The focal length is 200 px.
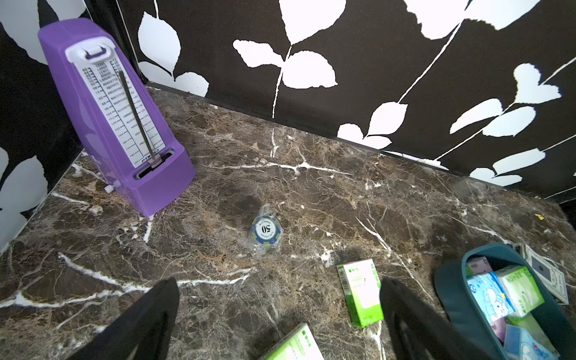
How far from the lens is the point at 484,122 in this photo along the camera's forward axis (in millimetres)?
419

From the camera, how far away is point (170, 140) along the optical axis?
10.51 inches

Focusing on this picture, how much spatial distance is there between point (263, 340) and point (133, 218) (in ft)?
0.75

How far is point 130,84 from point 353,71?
0.34m

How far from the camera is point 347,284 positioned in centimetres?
28.5

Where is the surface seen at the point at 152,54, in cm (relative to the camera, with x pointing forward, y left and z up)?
(38.2, 24.8, 21.4)

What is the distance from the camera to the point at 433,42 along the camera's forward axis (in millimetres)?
317

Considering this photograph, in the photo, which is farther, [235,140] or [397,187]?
[397,187]

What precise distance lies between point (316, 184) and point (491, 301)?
0.980ft

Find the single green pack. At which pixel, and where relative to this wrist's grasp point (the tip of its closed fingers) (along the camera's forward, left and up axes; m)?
[362,292], offset (0.185, -0.109, -0.103)

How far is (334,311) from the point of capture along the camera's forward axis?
0.942ft

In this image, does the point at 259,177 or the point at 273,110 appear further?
the point at 273,110

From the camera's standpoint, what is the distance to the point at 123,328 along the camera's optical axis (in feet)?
0.21

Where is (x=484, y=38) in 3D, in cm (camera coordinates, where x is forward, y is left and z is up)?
(30.5, -30.5, 19.4)

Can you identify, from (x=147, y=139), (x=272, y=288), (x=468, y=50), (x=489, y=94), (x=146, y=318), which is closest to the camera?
(x=146, y=318)

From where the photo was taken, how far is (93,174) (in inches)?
11.49

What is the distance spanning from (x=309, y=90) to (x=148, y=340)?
1.344ft

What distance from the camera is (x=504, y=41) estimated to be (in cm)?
30.6
